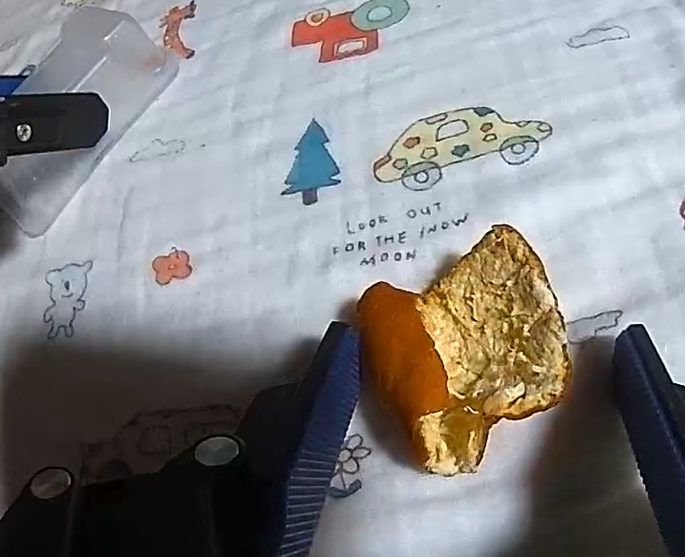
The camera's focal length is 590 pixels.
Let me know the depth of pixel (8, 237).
That's 19.7 cm.

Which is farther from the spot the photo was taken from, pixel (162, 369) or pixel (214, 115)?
Farther: pixel (214, 115)

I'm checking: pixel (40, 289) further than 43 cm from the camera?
no

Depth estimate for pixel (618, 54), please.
16.2 cm or so.

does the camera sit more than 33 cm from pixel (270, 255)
no

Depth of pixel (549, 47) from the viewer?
Roughly 17.2 cm.

